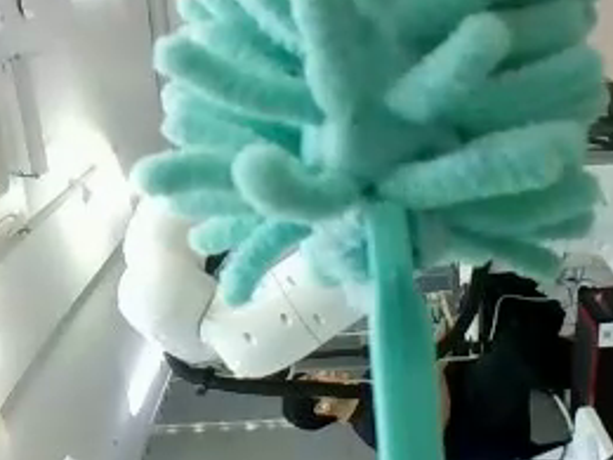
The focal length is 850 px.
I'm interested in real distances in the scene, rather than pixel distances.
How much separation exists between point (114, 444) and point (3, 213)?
1.517 metres

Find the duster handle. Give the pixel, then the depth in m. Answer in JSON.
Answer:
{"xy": [404, 414], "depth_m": 0.128}

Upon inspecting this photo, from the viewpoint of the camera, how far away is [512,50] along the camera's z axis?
0.460 ft

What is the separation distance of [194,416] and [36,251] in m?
1.710

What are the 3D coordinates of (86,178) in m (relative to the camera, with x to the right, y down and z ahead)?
(-1.195, -0.292, 4.497)

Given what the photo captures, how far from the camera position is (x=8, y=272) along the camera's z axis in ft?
11.287

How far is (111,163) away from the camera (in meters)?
4.978

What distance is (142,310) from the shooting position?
39.69 inches

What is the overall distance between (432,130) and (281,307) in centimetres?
84.8

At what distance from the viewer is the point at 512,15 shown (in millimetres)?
140

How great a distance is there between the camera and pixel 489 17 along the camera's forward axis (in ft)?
0.434

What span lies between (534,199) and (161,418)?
5027mm

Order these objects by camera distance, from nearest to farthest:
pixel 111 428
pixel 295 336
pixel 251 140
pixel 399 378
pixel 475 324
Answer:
pixel 399 378
pixel 251 140
pixel 295 336
pixel 475 324
pixel 111 428

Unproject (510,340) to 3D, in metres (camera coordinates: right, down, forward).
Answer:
(0.685, 0.369, 2.775)

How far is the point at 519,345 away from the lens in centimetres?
284.6

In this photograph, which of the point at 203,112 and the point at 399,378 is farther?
the point at 203,112

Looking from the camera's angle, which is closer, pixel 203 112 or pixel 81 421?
pixel 203 112

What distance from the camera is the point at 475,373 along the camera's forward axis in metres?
2.754
